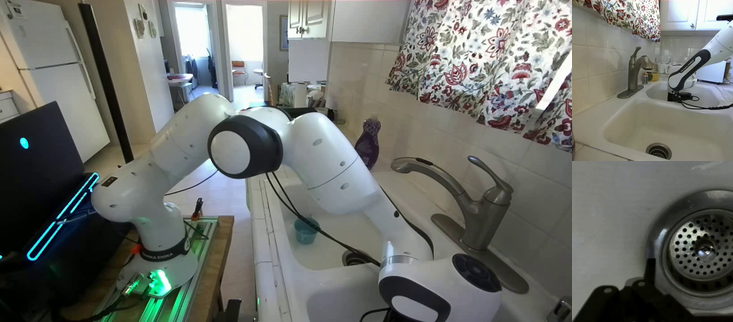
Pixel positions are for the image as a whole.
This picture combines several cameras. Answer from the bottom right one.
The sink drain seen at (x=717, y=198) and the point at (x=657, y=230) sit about 2 inches from each other.
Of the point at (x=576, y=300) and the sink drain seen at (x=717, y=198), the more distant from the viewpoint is the point at (x=576, y=300).
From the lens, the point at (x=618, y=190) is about 6 inches away.
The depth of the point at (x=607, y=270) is 7 inches.
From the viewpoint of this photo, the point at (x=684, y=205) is 6 inches away.
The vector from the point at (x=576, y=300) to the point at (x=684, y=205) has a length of 5 inches.
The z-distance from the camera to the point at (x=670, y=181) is 6 inches.
